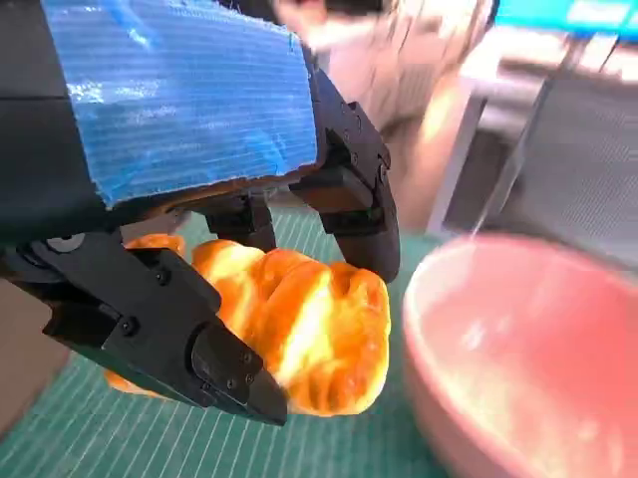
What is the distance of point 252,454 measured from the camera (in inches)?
9.40

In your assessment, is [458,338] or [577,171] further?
[577,171]

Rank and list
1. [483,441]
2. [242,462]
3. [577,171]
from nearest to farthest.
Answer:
1. [483,441]
2. [242,462]
3. [577,171]

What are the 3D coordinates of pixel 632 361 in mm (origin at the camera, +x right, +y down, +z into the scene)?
(222, 85, 273)

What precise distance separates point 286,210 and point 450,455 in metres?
0.334

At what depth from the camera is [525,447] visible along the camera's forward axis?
256 millimetres

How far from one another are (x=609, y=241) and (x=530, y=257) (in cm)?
86.1

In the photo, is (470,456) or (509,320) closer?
(470,456)

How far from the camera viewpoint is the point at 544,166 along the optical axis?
3.037ft

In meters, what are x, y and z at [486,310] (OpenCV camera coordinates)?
(0.135, 0.055, 0.310)

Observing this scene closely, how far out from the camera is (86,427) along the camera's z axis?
0.239 m

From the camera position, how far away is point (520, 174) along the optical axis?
0.963 m

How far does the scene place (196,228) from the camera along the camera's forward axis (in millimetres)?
420

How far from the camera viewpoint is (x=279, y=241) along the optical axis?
42.5cm

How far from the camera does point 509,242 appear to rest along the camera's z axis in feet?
0.987

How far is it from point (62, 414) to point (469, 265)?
0.962ft

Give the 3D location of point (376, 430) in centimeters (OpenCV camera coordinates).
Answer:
(3.9, 12.7, 26.1)

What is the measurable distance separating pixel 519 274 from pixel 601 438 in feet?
0.394

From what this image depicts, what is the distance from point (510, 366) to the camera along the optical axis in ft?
0.994

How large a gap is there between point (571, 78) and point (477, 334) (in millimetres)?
777

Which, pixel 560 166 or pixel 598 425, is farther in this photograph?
pixel 560 166

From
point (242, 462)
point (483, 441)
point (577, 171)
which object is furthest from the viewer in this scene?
point (577, 171)

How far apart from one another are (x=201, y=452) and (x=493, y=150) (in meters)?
1.115
